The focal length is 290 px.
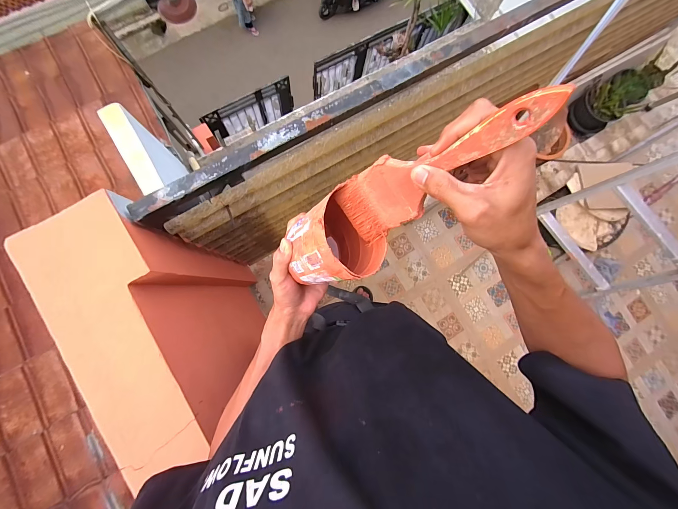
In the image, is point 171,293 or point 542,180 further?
point 542,180

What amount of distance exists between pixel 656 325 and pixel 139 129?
3.029 metres

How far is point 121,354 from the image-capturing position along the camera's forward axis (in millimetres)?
484

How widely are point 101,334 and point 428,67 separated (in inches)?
32.28

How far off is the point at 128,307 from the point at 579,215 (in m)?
1.843

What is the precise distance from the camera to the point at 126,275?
49.8cm

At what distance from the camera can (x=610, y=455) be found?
0.697ft

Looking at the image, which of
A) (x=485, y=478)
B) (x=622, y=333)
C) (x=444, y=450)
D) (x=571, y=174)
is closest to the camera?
(x=485, y=478)

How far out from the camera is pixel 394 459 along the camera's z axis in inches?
8.37

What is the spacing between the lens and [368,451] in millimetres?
219

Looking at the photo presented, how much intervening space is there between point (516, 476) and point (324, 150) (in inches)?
25.10

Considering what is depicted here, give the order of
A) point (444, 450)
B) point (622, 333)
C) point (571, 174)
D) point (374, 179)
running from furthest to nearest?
point (622, 333) → point (571, 174) → point (374, 179) → point (444, 450)

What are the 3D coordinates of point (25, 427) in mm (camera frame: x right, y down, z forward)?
(-1689, 934, 1538)

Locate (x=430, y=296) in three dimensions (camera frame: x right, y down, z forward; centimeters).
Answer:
(48.7, 22.1, 151.3)

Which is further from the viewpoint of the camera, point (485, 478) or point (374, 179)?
point (374, 179)

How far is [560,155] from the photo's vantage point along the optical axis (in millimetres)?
1503

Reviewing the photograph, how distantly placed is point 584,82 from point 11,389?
3532 mm

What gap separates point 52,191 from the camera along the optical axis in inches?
74.83

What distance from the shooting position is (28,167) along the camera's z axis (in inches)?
77.40

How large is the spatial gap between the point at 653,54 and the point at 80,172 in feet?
11.788

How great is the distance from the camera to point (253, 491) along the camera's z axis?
8.39 inches

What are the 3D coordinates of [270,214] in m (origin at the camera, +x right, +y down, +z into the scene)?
(-0.203, -0.118, 0.843)
